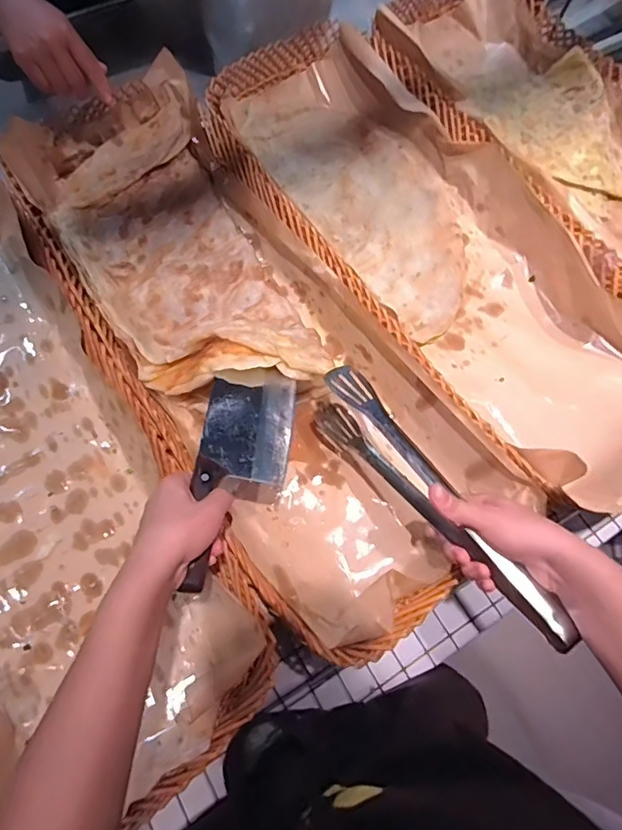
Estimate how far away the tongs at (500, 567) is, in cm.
51.1
